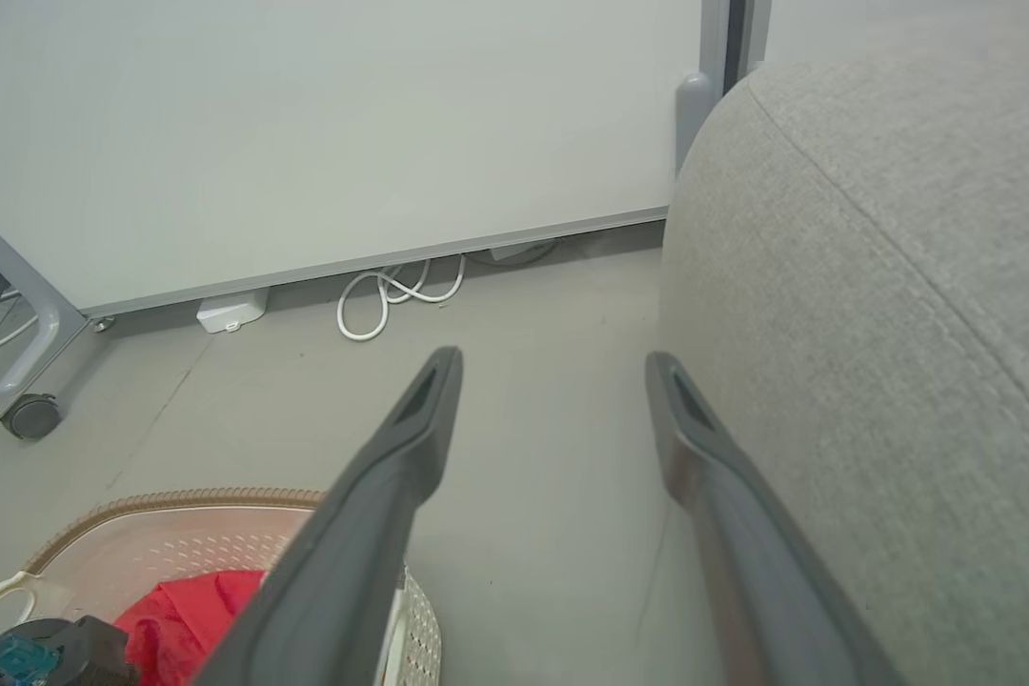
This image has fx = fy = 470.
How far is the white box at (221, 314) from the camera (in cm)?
68.4
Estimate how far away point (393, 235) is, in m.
0.635
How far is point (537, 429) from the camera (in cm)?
50.9
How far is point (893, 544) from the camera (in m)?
0.108
